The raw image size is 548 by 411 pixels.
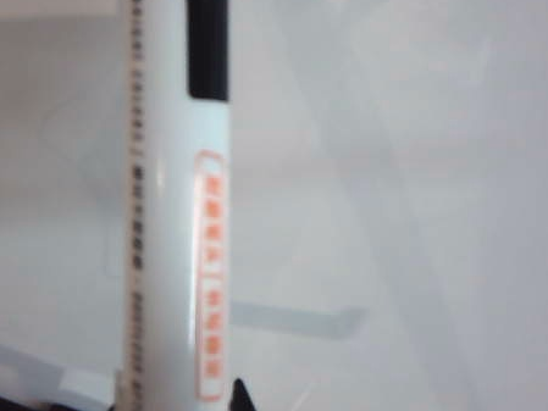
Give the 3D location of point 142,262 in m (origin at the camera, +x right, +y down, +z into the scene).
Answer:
(-0.019, 0.008, 0.081)

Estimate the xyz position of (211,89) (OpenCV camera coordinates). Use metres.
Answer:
(-0.010, -0.018, 0.084)

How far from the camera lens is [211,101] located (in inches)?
3.31

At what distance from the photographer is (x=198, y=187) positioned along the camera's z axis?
3.25 inches

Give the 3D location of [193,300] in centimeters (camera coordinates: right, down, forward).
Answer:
(-1.2, 1.4, 8.2)

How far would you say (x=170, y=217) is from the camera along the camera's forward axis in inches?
3.17

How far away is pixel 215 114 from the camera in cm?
8.5

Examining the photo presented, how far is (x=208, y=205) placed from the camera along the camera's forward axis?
0.083 m

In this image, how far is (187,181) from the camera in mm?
82

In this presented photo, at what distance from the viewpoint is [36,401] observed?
16.20 inches

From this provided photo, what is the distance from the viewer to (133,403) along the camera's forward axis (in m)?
0.082

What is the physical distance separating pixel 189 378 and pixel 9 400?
0.408 metres

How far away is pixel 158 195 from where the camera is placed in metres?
0.080
